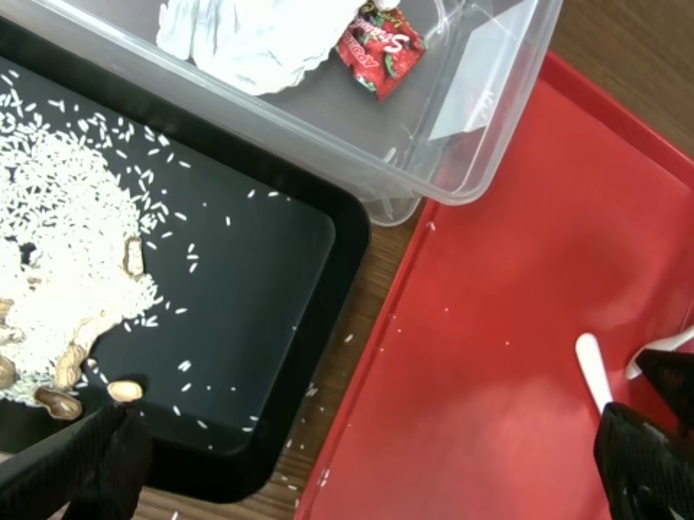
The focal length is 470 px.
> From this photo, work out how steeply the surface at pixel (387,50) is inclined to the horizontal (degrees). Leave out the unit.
4
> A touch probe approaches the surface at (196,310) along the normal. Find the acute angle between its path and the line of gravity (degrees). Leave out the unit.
0
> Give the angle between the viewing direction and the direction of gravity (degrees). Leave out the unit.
17
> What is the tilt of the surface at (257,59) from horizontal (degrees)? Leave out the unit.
24
